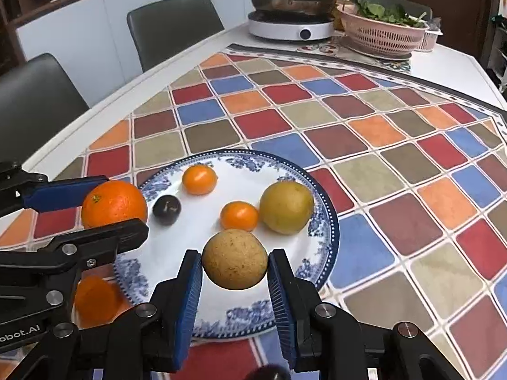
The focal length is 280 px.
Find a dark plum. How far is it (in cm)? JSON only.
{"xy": [166, 210], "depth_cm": 26.5}
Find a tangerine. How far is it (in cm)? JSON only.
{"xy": [95, 299], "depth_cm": 19.2}
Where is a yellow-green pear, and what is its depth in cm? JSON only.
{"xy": [285, 208], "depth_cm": 23.1}
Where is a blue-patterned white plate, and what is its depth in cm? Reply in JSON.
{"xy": [216, 308], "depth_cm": 20.6}
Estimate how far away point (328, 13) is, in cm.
62.8
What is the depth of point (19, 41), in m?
0.64
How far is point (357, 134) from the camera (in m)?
0.36
